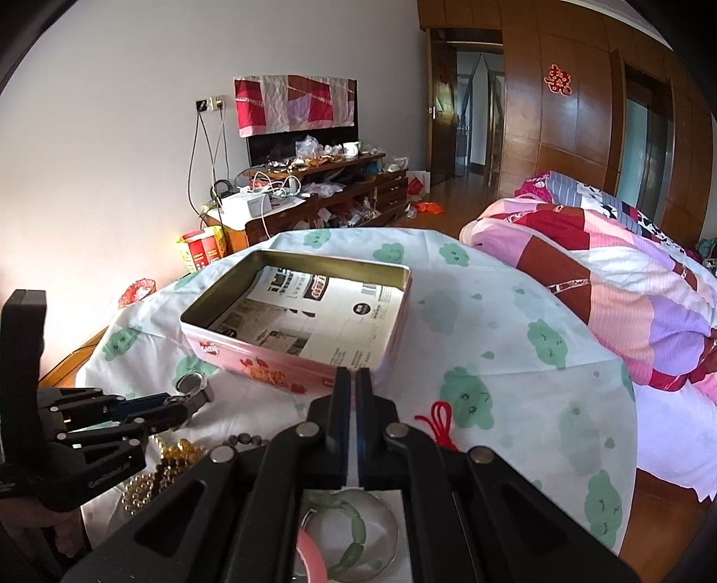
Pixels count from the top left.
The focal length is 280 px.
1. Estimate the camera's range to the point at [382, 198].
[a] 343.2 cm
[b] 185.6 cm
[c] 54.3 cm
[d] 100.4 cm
[b] 185.6 cm
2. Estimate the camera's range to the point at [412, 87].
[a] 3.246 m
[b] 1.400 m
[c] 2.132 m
[c] 2.132 m
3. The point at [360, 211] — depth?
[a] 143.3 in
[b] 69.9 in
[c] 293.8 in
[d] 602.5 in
[b] 69.9 in
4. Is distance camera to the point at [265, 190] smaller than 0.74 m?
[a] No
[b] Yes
[a] No
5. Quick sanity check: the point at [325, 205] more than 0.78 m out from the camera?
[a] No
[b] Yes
[b] Yes
